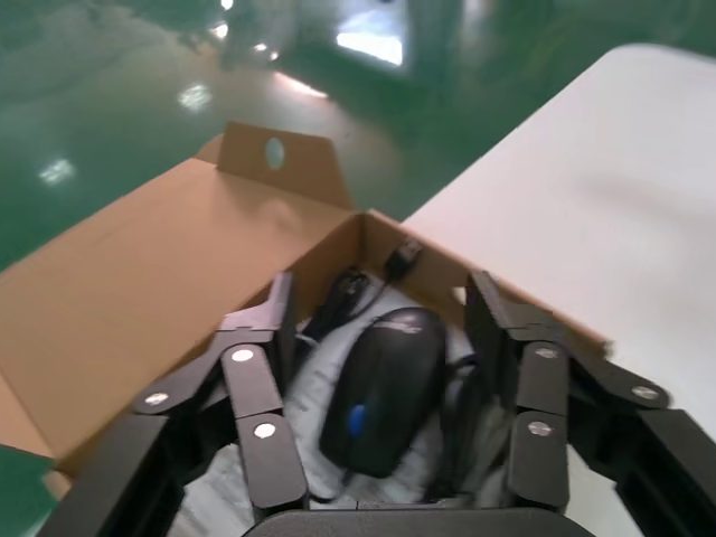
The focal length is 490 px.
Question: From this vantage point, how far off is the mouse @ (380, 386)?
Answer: In camera coordinates, the mouse @ (380, 386) has a depth of 26.5 centimeters.

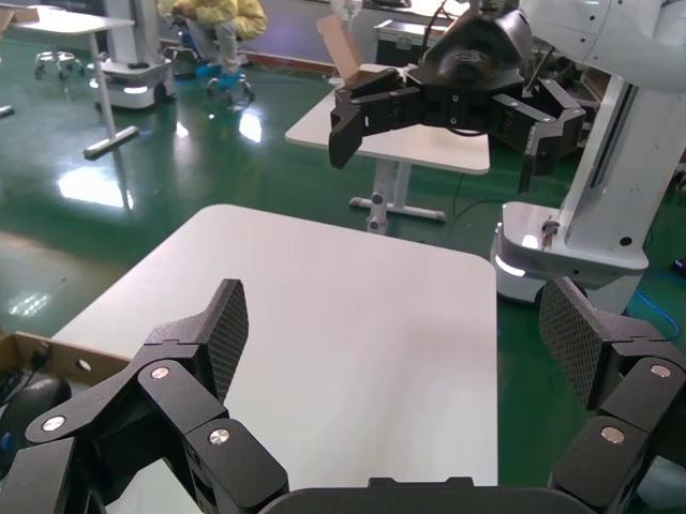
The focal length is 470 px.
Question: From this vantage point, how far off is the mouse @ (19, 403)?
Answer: In camera coordinates, the mouse @ (19, 403) has a depth of 49.5 centimeters.

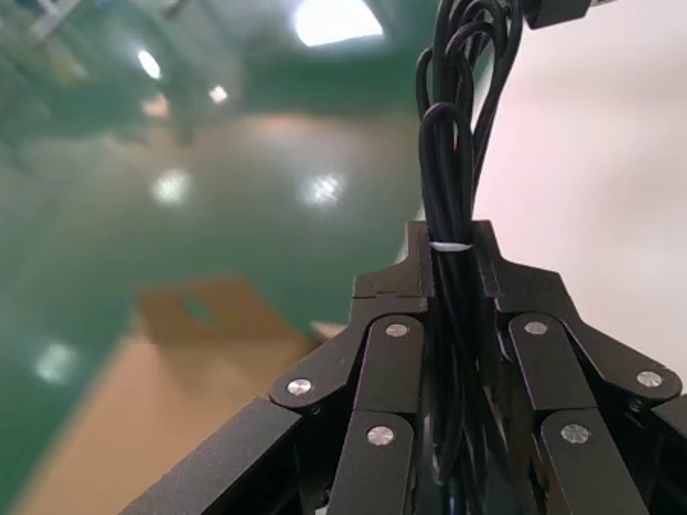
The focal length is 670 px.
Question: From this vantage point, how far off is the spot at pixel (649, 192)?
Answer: In camera coordinates, the spot at pixel (649, 192) has a depth of 38.1 centimeters.

